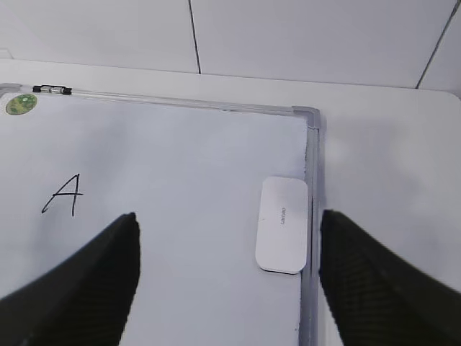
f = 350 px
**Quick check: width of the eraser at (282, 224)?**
The eraser at (282, 224): about 0.063 m.

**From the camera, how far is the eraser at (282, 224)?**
Depth: 0.458 m.

